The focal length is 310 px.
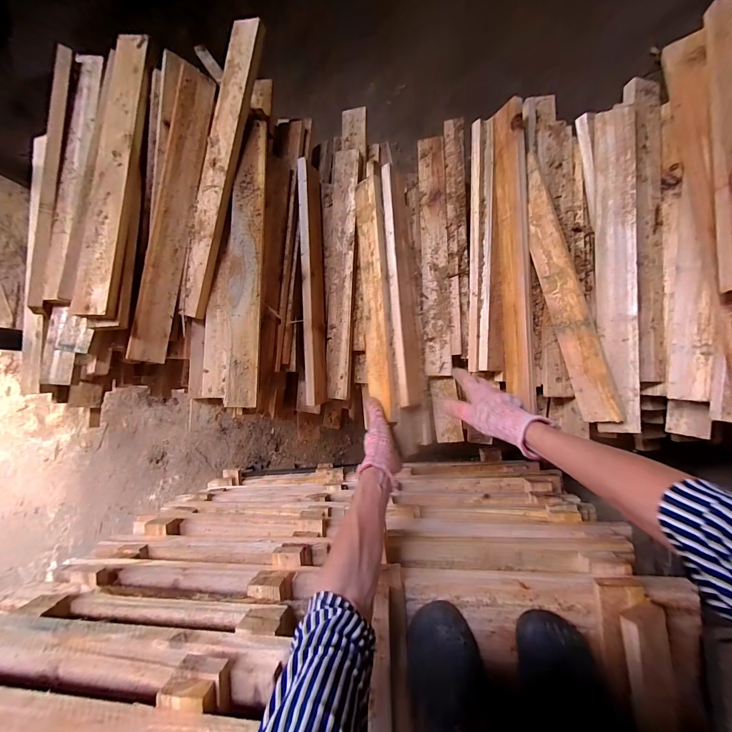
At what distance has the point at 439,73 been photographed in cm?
122.5

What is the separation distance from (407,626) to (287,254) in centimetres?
66.0

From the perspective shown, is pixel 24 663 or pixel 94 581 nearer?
pixel 24 663

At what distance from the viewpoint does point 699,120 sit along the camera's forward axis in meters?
0.479

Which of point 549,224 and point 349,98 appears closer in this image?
point 549,224

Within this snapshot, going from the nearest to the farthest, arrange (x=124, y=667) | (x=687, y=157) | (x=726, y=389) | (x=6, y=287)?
(x=124, y=667) → (x=726, y=389) → (x=687, y=157) → (x=6, y=287)

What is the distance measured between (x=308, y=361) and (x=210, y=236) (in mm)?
274

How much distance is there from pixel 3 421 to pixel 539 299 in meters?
1.993

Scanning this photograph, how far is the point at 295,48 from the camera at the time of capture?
113.1cm

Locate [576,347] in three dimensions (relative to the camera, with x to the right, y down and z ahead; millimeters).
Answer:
(348, -31, 511)

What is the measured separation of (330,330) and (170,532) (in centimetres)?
55.9

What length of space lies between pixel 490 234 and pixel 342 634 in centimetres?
64.9

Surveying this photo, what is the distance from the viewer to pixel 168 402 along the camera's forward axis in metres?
1.203

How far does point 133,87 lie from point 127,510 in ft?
4.601

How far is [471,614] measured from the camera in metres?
0.447

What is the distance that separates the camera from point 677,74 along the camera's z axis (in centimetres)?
50.4

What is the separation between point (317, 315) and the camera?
0.633m

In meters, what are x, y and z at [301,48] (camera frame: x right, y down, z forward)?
(-0.236, -1.173, 1.139)

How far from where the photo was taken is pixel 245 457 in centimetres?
118.8

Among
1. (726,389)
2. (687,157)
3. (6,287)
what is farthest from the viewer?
(6,287)

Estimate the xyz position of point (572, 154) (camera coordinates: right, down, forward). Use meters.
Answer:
(0.380, -0.390, 0.569)

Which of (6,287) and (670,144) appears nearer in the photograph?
(670,144)

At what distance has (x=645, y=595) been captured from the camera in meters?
0.394
